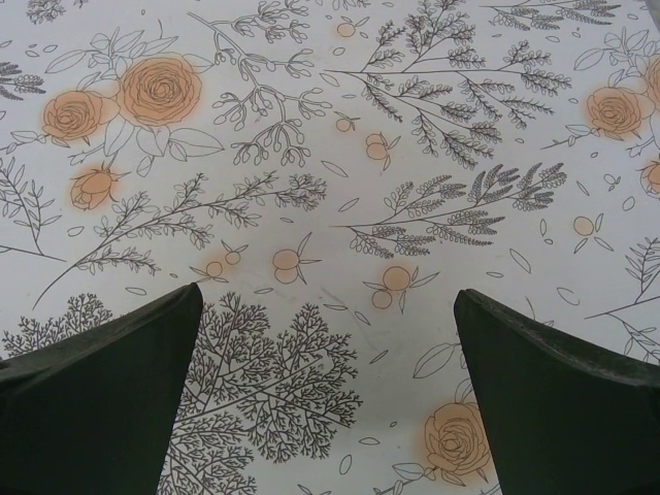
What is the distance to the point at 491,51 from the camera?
0.676 feet

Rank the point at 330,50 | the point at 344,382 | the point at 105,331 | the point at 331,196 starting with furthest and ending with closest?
the point at 330,50 > the point at 331,196 > the point at 344,382 > the point at 105,331

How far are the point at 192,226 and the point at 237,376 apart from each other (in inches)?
2.63

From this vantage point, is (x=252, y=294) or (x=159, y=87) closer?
(x=252, y=294)

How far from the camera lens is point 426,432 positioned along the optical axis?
0.16m

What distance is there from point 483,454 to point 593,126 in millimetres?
161

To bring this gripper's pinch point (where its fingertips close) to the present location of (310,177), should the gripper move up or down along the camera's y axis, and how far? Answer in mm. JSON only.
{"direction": "up", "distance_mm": 50}

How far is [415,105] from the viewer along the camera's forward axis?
0.20 m

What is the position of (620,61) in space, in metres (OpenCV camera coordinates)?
(0.149, -0.095, 0.207)

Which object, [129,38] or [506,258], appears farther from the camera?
[129,38]

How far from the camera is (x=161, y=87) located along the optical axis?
193 millimetres

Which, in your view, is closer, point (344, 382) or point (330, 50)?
point (344, 382)

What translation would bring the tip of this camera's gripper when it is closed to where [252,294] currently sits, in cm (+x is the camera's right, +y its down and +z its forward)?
(-3.2, 0.1, 2.0)

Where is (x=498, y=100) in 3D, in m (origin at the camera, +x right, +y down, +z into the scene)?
(0.082, -0.072, 0.198)

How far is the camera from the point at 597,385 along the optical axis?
70mm

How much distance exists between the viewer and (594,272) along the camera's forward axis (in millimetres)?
177

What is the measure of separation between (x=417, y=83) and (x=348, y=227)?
8.3 cm

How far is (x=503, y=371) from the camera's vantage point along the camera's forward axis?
108 millimetres

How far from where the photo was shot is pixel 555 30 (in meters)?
0.21

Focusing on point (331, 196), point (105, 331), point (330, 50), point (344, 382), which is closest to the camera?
point (105, 331)

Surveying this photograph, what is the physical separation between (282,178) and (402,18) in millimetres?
109

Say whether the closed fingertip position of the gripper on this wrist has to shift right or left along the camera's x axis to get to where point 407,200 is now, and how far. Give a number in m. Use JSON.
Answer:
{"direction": "right", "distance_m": 0.036}

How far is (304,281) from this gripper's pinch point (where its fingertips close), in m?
0.03

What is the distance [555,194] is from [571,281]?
41mm

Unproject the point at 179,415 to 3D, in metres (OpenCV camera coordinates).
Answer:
(-0.059, 0.066, 0.156)

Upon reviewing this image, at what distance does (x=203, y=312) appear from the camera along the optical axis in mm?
167

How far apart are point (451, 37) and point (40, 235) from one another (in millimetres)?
216
